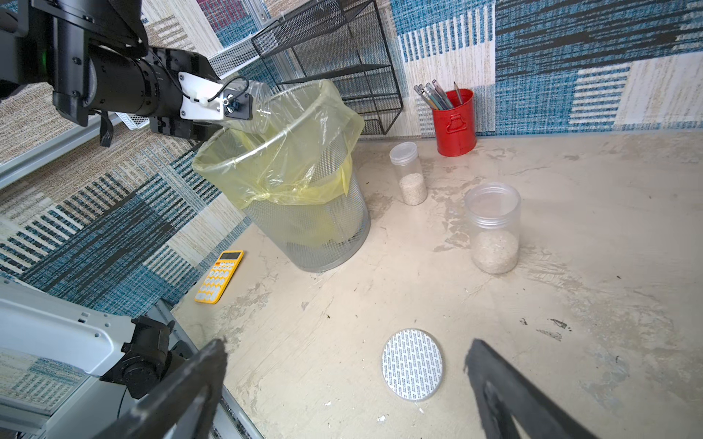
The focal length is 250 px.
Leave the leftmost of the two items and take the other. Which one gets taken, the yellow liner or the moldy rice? The moldy rice.
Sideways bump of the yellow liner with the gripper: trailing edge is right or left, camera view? Right.
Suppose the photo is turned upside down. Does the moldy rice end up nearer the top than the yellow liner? Yes.
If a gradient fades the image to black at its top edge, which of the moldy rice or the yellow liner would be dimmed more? The yellow liner.
